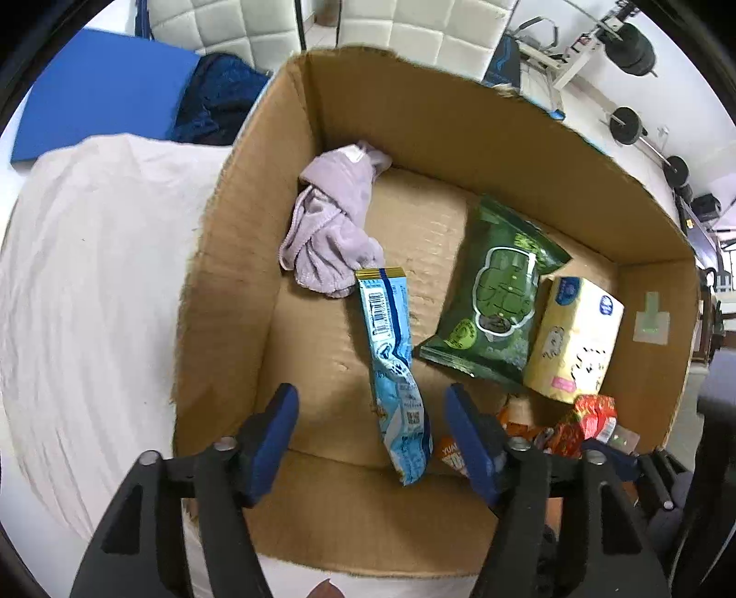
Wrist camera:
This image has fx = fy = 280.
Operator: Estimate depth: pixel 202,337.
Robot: About 10.5 centimeters.
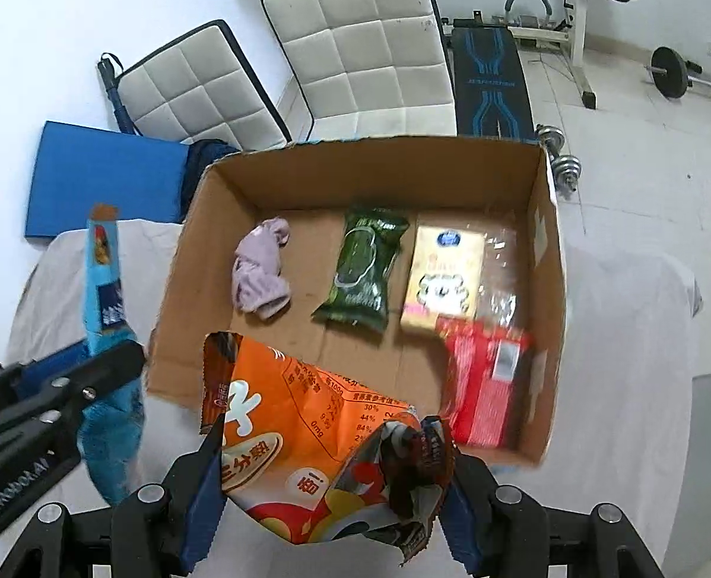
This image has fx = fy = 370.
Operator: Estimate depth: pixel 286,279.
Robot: About 40.3 centimeters.
